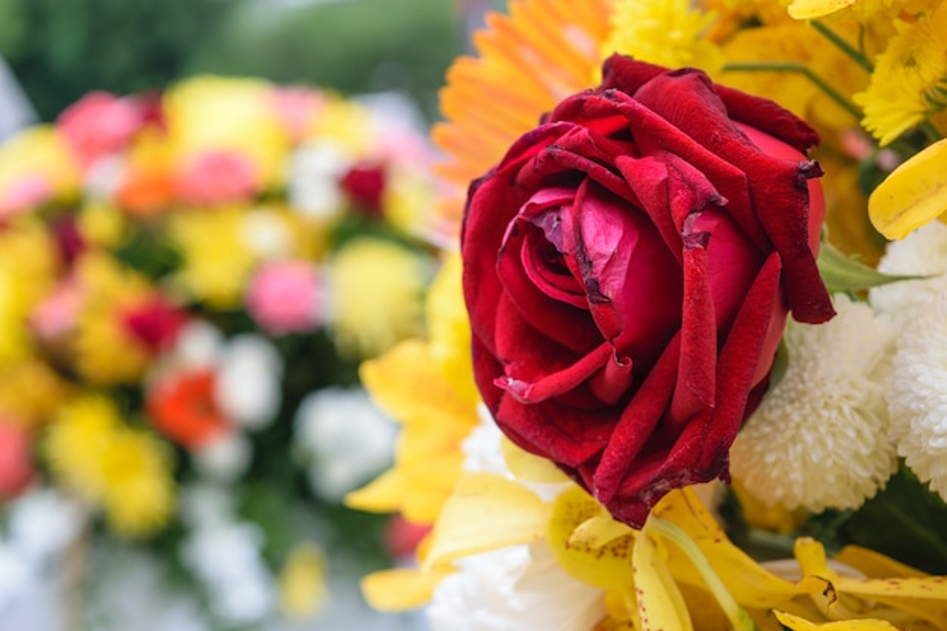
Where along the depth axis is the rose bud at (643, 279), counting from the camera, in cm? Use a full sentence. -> Looking through the camera, the rose bud at (643, 279) is about 25.7 cm away.
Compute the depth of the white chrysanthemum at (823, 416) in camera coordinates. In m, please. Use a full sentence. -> The white chrysanthemum at (823, 416) appears at a camera distance of 0.283 m.
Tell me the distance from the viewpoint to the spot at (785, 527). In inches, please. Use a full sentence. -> From the lens, the spot at (785, 527) is about 12.8 in away.
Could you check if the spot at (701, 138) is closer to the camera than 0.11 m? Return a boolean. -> false
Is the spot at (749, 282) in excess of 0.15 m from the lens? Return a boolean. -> true
